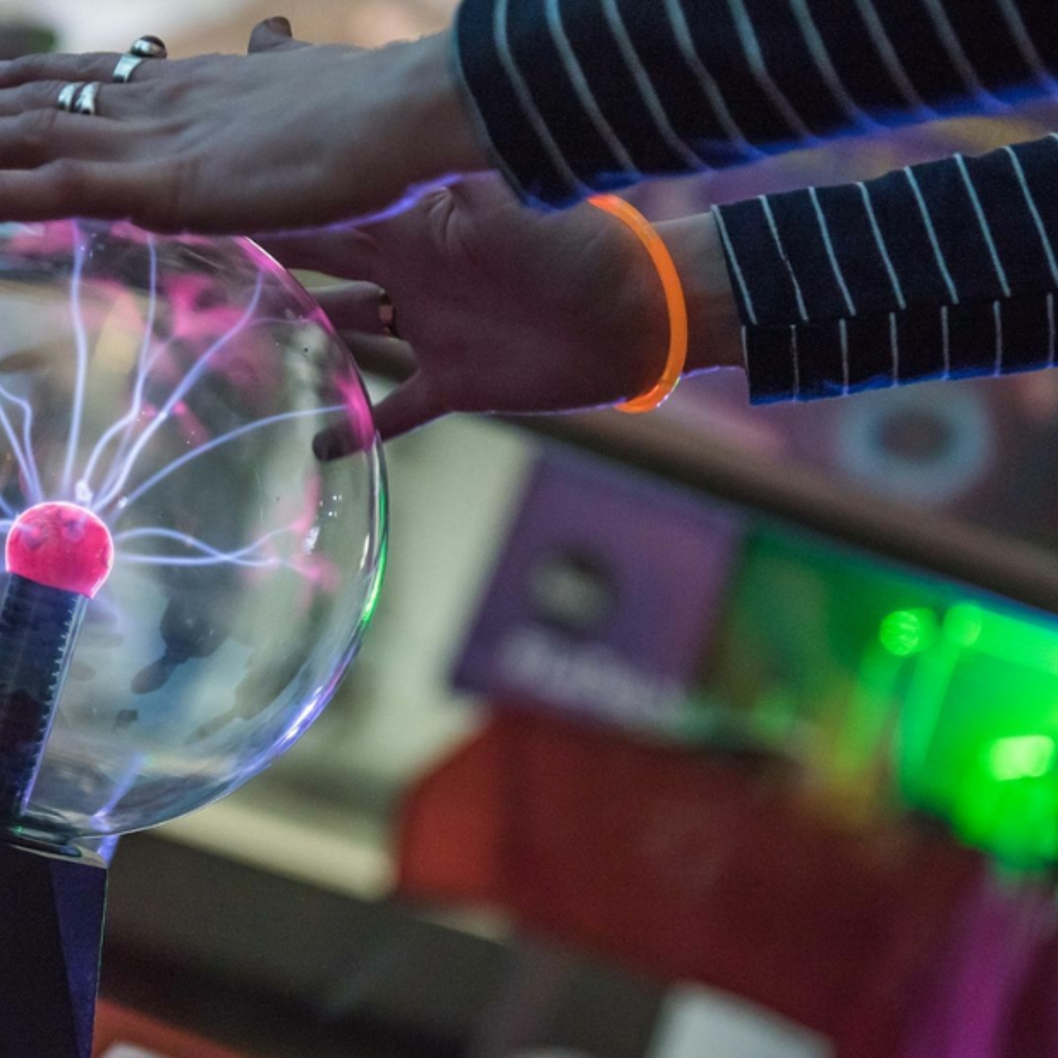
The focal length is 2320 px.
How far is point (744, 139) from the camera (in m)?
0.655
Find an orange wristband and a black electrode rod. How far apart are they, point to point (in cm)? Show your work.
Orange wristband: pixel (668, 294), depth ≈ 79.0 cm
Black electrode rod: pixel (14, 701), depth ≈ 68.6 cm
Offset across the image ≈ 25.1 cm
Depth offset = 79.0 − 68.6 = 10.4 cm
Total distance = √(offset across the image² + depth offset²) = √(25.1² + 10.4²) = 27.2 cm
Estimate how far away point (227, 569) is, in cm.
72.2
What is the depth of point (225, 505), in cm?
72.2
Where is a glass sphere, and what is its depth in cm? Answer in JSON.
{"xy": [62, 493], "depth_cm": 70.7}
